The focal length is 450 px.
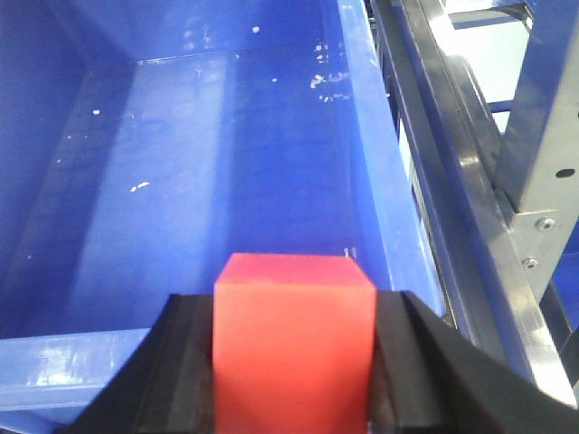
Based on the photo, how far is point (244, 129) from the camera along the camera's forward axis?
0.488 meters

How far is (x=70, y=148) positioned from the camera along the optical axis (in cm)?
49.8

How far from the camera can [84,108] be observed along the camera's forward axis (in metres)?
0.538

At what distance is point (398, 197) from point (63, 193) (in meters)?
0.380

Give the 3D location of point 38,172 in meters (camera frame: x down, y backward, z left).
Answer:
(-0.031, -0.465, 0.259)

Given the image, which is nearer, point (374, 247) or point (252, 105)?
point (374, 247)

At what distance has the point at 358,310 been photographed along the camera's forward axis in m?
0.092

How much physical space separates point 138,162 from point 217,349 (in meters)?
0.417

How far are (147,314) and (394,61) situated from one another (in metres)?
0.405

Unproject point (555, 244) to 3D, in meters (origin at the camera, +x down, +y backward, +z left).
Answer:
(0.035, -0.370, -0.218)

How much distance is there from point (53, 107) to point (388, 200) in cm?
44.5

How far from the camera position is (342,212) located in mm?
404

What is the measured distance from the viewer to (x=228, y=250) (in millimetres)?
395

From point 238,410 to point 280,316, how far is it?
2.3cm

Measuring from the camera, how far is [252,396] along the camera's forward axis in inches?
3.70

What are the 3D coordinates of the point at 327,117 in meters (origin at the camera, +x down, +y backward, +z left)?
(-0.093, -0.485, -0.041)

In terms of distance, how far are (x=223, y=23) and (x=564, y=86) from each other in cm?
40.8

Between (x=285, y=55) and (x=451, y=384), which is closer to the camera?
(x=451, y=384)

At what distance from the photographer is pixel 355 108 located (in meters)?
0.241

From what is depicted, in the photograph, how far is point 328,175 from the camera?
17.10 inches

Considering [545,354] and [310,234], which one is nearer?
[545,354]

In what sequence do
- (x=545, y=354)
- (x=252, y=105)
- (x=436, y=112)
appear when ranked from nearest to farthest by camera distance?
(x=545, y=354)
(x=436, y=112)
(x=252, y=105)

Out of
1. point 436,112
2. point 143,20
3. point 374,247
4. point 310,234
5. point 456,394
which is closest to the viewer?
point 456,394
